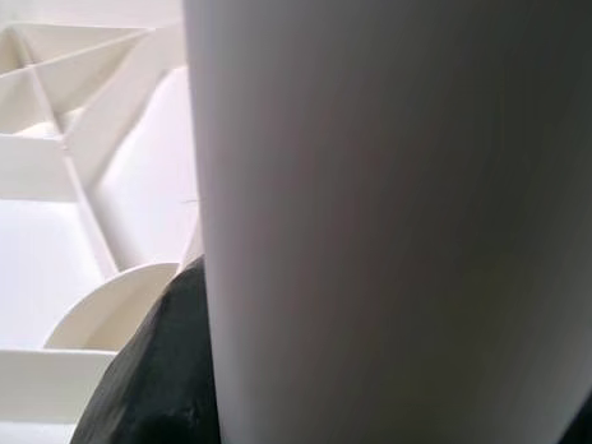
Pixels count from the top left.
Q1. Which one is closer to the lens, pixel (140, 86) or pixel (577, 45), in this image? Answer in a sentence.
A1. Pixel (577, 45) is closest.

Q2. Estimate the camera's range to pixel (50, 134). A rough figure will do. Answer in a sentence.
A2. The depth is 282 millimeters.

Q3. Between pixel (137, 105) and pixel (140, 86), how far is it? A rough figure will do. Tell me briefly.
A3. Close to 24 millimeters.

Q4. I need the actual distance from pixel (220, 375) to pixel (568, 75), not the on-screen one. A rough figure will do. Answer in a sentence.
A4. The distance is about 48 millimeters.

